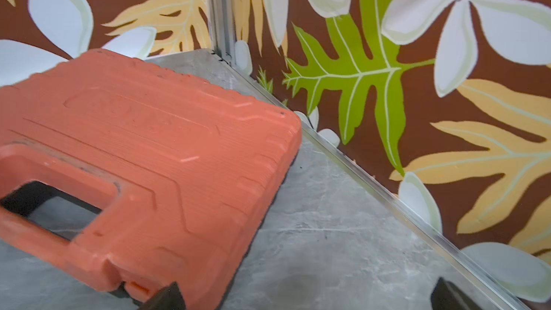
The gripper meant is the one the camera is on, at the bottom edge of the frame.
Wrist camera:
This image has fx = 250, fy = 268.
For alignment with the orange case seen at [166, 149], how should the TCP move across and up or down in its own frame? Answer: The planar move that aligns the end effector with the orange case seen at [166, 149] is 4.4 in to the left and 0.2 in up.
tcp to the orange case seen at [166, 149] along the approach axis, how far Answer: The forward offset of the orange case seen at [166, 149] from the gripper's fingertips along the gripper's axis is 4.6 in.
